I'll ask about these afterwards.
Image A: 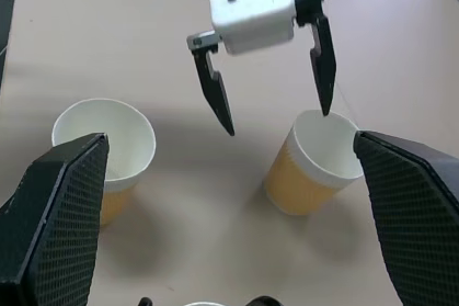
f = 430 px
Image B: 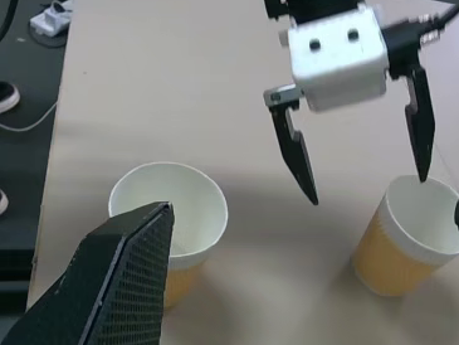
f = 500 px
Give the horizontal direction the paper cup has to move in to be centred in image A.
left
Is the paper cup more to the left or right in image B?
right
